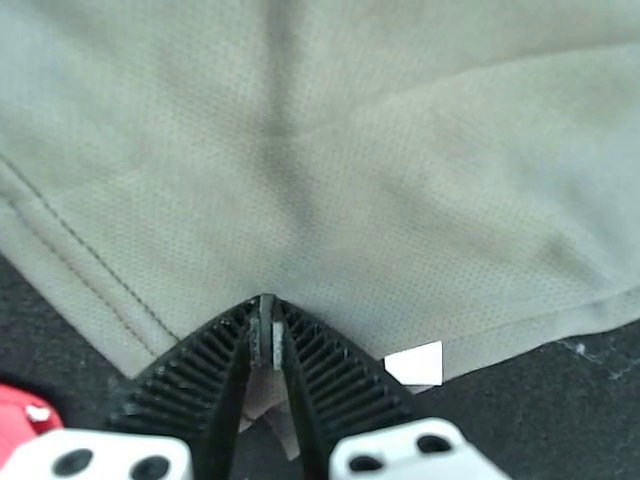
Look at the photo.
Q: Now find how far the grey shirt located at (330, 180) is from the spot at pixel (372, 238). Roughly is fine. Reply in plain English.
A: The actual distance between the spot at pixel (372, 238) and the grey shirt located at (330, 180) is close to 2 centimeters.
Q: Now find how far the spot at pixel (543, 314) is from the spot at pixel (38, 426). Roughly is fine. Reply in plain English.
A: The actual distance between the spot at pixel (38, 426) and the spot at pixel (543, 314) is close to 14 centimeters.
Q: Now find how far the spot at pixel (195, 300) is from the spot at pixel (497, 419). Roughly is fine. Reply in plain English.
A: The actual distance between the spot at pixel (497, 419) and the spot at pixel (195, 300) is close to 10 centimeters.
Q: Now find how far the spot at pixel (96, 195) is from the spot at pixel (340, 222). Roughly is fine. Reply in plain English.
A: The actual distance between the spot at pixel (340, 222) and the spot at pixel (96, 195) is close to 6 centimeters.
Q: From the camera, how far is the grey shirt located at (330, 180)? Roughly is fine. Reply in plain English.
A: Seen from the camera, the grey shirt located at (330, 180) lies at a depth of 12 centimeters.
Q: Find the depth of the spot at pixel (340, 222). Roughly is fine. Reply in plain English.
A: Relative to the camera, the spot at pixel (340, 222) sits at a depth of 12 centimeters.
